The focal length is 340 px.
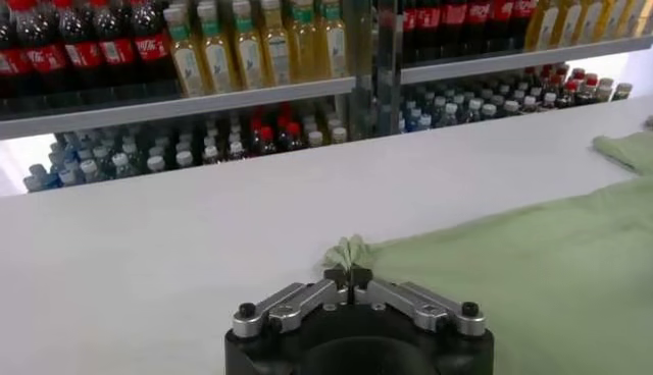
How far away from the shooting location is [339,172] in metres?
0.343

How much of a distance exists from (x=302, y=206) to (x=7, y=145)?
164.5 centimetres

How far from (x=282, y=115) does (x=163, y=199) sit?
2.434 feet

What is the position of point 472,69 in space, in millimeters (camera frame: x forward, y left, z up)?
(949, -415, 349)

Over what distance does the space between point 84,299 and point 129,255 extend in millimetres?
42

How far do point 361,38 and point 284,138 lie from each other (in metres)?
0.332

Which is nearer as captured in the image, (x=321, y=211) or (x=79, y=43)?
(x=321, y=211)

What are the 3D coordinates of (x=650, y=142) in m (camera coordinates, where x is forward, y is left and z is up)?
(0.357, -0.346, 0.054)

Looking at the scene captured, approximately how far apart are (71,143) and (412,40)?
1047 millimetres

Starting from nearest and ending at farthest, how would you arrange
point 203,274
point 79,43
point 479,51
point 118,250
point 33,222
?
1. point 203,274
2. point 118,250
3. point 33,222
4. point 79,43
5. point 479,51

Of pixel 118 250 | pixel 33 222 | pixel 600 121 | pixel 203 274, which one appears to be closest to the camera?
pixel 203 274

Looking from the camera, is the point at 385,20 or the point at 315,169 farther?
the point at 385,20

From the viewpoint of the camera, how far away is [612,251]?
237 millimetres

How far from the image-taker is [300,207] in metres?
0.298

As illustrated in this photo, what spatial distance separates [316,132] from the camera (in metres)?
0.967

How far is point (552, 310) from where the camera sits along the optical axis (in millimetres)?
201

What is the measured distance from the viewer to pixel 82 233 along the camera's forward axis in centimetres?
28.3

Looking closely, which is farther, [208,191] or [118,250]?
[208,191]

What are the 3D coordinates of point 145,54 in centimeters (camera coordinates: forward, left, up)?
(75.9, 41.2, 31.5)

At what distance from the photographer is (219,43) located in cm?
78.6

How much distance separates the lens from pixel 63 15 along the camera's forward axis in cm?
70.6

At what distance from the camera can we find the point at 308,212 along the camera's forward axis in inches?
11.48

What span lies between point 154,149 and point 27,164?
88.2 cm
